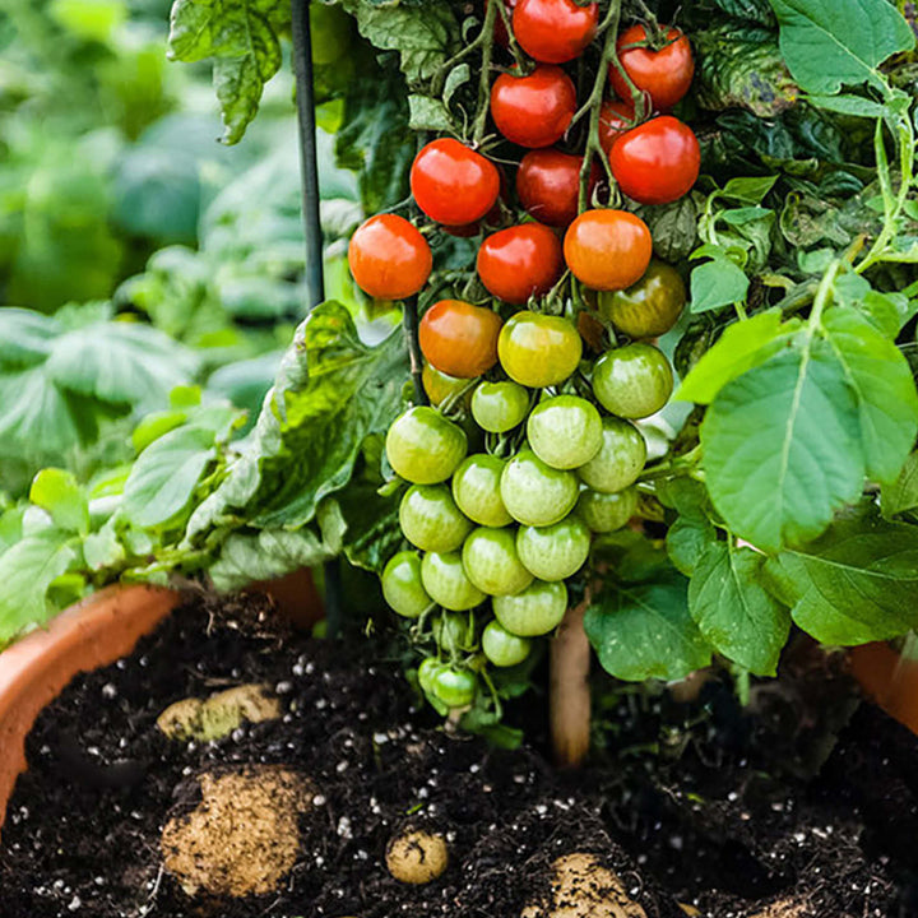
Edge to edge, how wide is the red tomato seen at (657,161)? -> Something like 1.1 in.
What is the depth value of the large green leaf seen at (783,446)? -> It's roughly 17.4 in from the lens.
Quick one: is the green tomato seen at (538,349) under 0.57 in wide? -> No
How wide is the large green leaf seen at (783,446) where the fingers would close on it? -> About 2.3 in.
